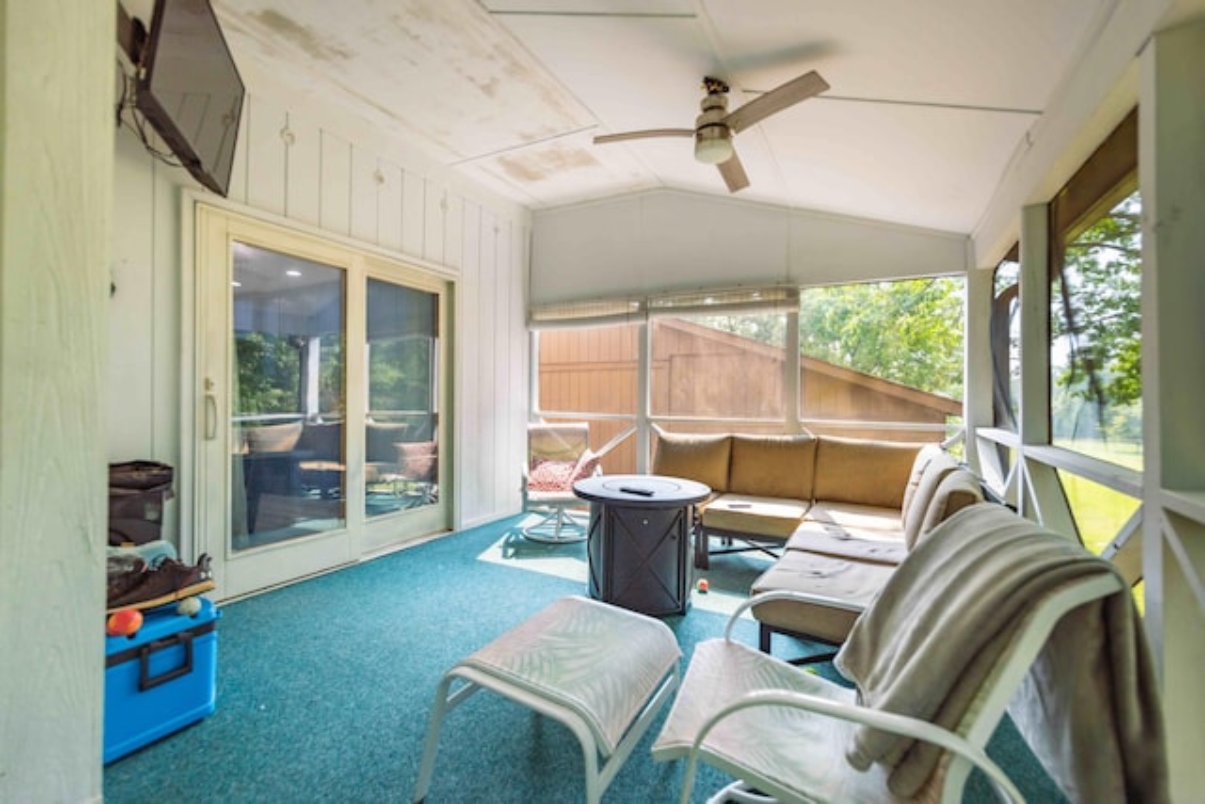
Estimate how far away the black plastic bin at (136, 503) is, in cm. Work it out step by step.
Edge pixels: (138, 459), (138, 546)
Actual span ≈ 38.5 cm
Span in pixels = 546 - 459 = 87 px
Focal length ≈ 500 px
Depth = focal length × actual span / span in pixels = 500 × 38.5 / 87 = 221.3 cm
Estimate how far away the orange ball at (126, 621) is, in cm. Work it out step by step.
Edge pixels: (106, 623), (143, 623)
Actual span ≈ 12.2 cm
Span in pixels = 143 - 106 = 37 px
Depth = focal length × actual span / span in pixels = 500 × 12.2 / 37 = 164.9 cm
